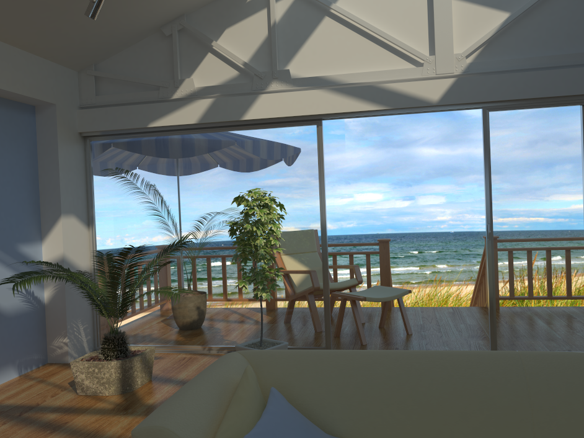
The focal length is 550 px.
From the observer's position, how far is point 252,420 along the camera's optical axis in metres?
1.80

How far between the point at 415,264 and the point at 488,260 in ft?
21.9

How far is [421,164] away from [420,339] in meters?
6.38

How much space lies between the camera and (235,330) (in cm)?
482

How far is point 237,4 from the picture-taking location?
15.4ft

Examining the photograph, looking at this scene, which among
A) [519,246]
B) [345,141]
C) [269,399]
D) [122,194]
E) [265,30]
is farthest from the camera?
[345,141]

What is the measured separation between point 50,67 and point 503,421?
14.1 ft

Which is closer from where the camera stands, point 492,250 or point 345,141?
point 492,250

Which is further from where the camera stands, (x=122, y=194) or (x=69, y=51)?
(x=122, y=194)

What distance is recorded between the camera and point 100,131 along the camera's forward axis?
4.92 meters

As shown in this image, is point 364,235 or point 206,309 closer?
point 206,309

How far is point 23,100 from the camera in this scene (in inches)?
175

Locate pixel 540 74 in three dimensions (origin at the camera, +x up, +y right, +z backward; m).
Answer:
(1.09, 1.88, -4.15)

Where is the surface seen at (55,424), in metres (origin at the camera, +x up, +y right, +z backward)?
(-1.24, -1.43, -3.33)

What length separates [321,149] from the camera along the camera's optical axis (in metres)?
4.60

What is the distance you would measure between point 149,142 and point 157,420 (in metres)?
3.66

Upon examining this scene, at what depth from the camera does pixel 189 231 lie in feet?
16.0

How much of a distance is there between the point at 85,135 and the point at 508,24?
12.1ft

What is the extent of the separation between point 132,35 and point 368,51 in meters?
2.03

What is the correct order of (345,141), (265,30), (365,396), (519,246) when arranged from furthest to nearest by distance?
(345,141) → (265,30) → (519,246) → (365,396)

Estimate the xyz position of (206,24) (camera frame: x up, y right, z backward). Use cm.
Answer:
(169, -75, -476)

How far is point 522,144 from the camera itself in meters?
4.26

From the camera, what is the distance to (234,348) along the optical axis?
4.82 meters
